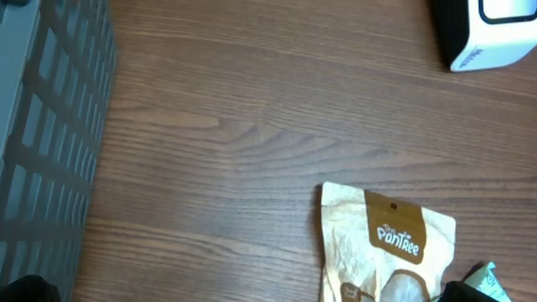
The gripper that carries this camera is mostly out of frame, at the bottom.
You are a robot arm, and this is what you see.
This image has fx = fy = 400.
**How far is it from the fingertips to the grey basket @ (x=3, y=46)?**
5 inches.

